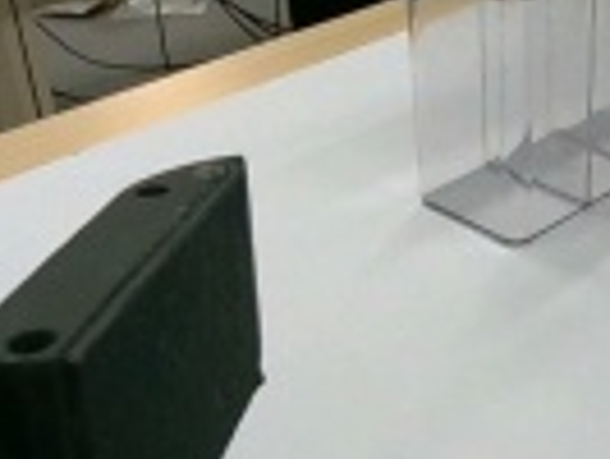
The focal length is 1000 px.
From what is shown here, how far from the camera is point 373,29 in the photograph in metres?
0.667

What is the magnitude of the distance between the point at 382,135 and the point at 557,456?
0.227 metres

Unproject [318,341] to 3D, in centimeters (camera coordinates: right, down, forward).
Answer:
(0.6, 3.7, 34.7)

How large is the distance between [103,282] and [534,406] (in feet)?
0.810

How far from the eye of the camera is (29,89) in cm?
180.6

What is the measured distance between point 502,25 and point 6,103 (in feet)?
5.413

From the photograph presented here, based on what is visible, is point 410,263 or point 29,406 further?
point 410,263

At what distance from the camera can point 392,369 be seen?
12.96 inches

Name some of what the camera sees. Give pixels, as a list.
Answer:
- clear divided box (561, 71)

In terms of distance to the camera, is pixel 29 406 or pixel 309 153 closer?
pixel 29 406

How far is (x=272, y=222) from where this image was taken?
42.0 cm

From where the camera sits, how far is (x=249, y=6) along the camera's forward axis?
2.047 m

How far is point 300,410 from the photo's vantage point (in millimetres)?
318

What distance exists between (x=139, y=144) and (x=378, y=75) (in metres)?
0.133

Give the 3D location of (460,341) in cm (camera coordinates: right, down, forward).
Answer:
(5.3, 3.8, 33.7)

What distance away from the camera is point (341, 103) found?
516 mm

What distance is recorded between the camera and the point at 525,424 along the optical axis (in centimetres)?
29.8
